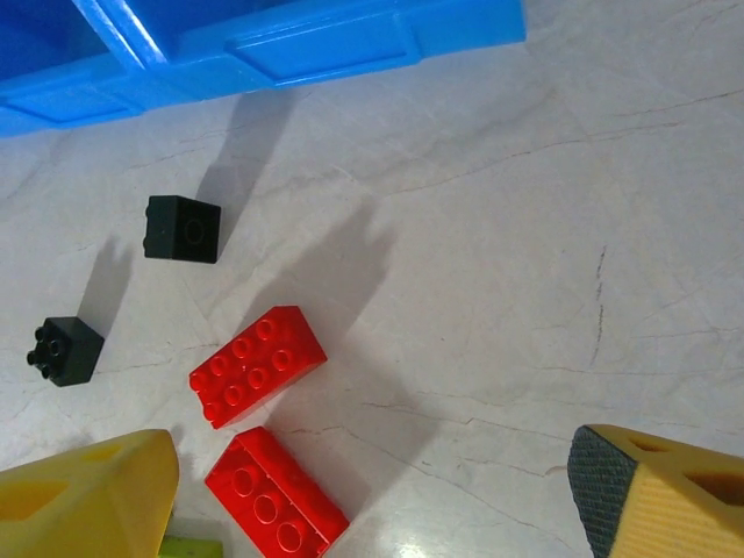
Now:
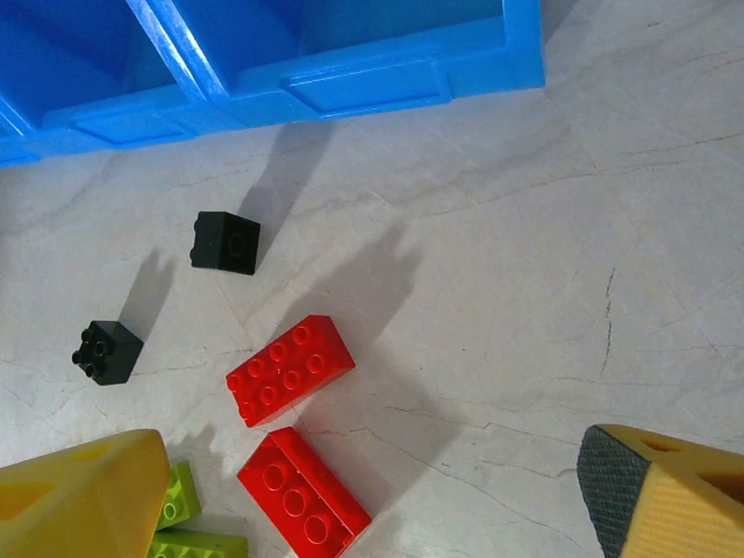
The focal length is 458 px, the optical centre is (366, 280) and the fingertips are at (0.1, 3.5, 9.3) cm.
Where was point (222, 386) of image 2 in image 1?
[187, 385]
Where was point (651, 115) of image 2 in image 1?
[647, 71]
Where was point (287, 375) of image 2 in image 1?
[252, 373]
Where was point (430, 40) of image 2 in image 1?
out of view
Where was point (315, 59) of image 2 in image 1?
[261, 17]
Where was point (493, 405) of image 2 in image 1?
[475, 398]
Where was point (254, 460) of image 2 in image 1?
[221, 465]
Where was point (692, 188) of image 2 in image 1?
[692, 153]
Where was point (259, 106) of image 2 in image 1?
[206, 74]
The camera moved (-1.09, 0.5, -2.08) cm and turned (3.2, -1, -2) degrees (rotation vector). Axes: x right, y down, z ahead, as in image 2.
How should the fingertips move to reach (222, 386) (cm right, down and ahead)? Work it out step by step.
Match in image 1: (187, 385)
Lens distortion: small
With the camera's turn undone = (187, 385) rotated by (-3.2, 1, 2) degrees = (190, 405)
Shift in x = 190 - 222 = -32 px
Pixels from centre = 190 - 366 = -176 px
Depth = (focal length × move right - pixels from centre × move ahead) / shift = (458 × (-1.09) - (-176) × (-2.08)) / (-32) = (-499.22 - 366.08) / (-32) = -865.3 / (-32) = 27.0 cm
Right of the camera = (x - centre x) × depth / focal length = (222 - 366) × 27.0 / 458 = -8.5 cm
Down from the camera = (y - centre y) × depth / focal length = (386 - 280) × 27.0 / 458 = 6.2 cm
Offset = (right, down, depth) - fingertips = (-8.5, 6.2, 27.0) - (0.1, 3.5, 9.3) = (-8.6, 2.7, 17.7) cm
Would the fingertips close on that exact spot? no
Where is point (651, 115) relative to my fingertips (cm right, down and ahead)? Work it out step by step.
Match in image 1: (647, 71)
Lens distortion: small
With the camera's turn undone = (647, 71) rotated by (-3.2, 1, 2) degrees = (658, 109)
Shift in x = 658 - 651 = 7 px, too small to triangulate
Depth by eye ≈ 19.5 cm
Right of the camera ≈ 12.3 cm
Down from the camera ≈ -7.1 cm
Offset = (right, down, depth) - fingertips = (12.3, -7.1, 19.5) - (0.1, 3.5, 9.3) = (12.2, -10.6, 10.2) cm
Would the fingertips close on that exact spot? no
